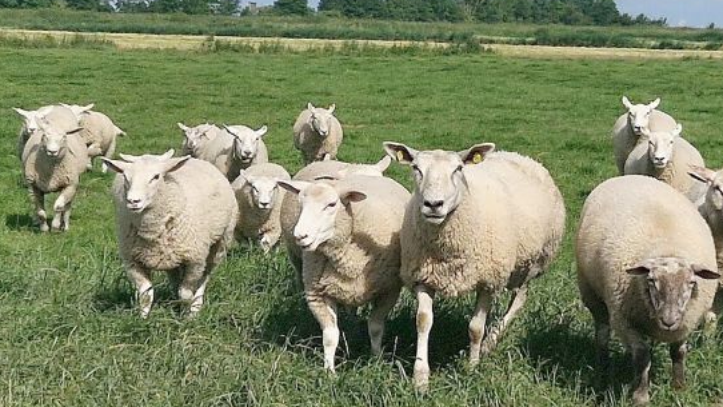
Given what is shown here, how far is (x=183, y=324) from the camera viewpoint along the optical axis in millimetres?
8151

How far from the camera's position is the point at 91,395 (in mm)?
6814

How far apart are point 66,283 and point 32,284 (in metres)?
0.28

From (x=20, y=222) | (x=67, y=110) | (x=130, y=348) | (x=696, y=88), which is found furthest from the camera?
(x=696, y=88)

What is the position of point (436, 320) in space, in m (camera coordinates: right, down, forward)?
(0.59, 0.91, 8.34)

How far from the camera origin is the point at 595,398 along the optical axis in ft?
22.2

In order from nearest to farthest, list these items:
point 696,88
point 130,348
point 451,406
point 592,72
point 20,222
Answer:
1. point 451,406
2. point 130,348
3. point 20,222
4. point 696,88
5. point 592,72

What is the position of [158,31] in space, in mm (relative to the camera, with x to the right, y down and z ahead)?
(-12158, -10356, 66013)

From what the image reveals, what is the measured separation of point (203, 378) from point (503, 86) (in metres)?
26.9

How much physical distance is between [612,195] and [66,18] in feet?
256

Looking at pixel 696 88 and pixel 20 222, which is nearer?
pixel 20 222

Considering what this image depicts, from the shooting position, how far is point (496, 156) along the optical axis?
9119 millimetres

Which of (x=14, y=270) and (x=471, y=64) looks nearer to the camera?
(x=14, y=270)

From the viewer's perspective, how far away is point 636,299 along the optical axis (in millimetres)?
6666

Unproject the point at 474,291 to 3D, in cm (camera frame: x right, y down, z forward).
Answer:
(81, 63, 766)

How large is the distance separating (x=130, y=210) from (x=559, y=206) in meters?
3.57

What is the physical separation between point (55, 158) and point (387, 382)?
29.8 ft

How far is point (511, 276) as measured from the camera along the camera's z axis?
8298 mm

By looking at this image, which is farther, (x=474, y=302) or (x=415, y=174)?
(x=474, y=302)

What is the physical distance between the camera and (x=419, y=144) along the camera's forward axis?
71.6 ft

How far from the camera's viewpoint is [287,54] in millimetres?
42693

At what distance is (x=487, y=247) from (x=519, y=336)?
875mm

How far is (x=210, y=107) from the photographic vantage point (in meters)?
28.0
